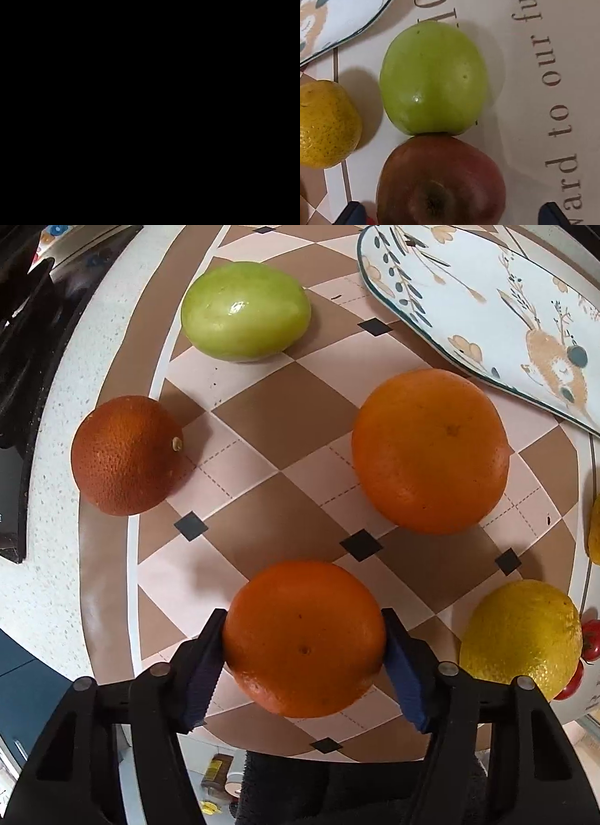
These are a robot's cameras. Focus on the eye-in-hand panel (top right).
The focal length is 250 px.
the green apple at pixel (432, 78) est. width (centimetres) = 5.3
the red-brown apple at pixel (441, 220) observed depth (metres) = 0.092
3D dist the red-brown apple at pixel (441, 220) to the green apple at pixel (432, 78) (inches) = 2.3
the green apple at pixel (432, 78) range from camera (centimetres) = 10.5
